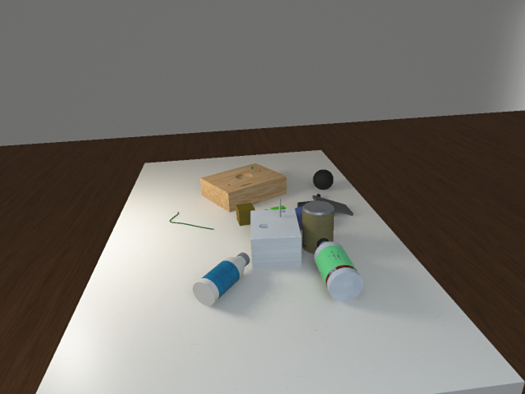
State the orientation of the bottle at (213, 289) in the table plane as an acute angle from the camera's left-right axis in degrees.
59°.
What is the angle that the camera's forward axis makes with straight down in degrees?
67°.
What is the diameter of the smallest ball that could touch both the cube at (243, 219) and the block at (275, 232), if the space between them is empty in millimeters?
74 millimetres.
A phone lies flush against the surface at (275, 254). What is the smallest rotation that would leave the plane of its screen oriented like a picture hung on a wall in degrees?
0°.
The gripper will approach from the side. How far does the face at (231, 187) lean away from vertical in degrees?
89°.
